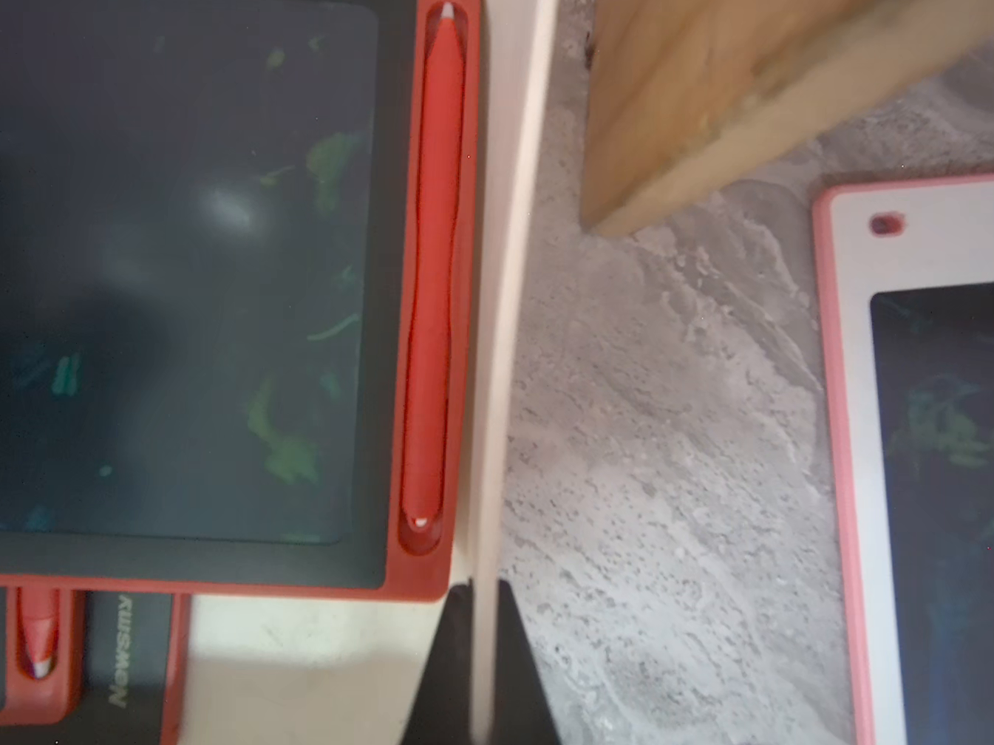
Facing the lens head-on, would the writing tablet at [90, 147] be off to your right or left? -> right
In a left-right mirrored copy of the photo, which side of the stylus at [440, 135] is the writing tablet on, left or right? -> right
